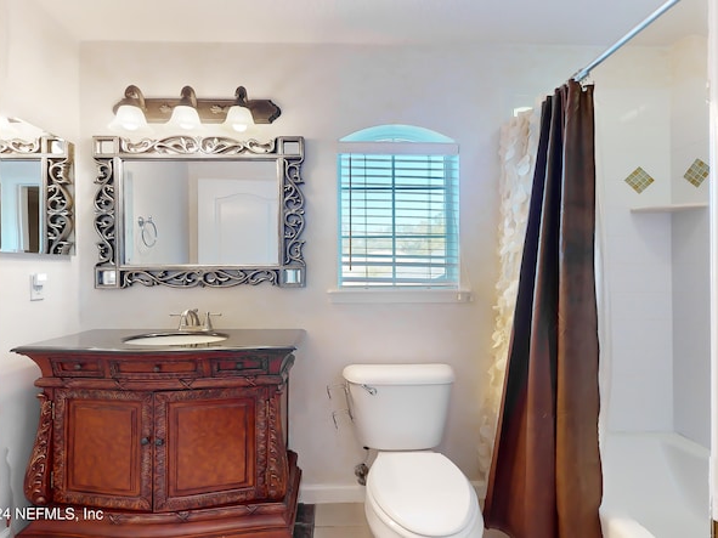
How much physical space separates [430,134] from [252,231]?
1051 millimetres

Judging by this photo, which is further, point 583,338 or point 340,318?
point 340,318

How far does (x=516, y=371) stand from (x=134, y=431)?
5.04 feet

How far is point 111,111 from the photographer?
80.6 inches

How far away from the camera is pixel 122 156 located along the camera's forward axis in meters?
2.01

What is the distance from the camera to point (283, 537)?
1.61m

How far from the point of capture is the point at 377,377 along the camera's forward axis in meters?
1.85

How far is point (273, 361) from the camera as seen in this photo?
1659mm

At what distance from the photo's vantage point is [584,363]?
1418 millimetres

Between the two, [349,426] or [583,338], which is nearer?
[583,338]

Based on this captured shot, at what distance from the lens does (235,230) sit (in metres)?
2.05

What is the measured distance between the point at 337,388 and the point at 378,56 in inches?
67.3

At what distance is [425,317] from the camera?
6.90ft

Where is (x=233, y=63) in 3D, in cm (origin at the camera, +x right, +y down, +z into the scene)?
(-63, -104, 206)

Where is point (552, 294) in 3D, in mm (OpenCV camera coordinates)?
(716, 95, 1530)

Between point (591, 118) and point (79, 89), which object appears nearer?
point (591, 118)

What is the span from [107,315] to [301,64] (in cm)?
160

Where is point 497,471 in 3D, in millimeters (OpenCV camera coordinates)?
(572, 839, 1702)

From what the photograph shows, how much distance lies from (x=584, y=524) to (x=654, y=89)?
6.80ft

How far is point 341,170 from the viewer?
6.92 feet

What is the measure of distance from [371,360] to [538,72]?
1.72 meters
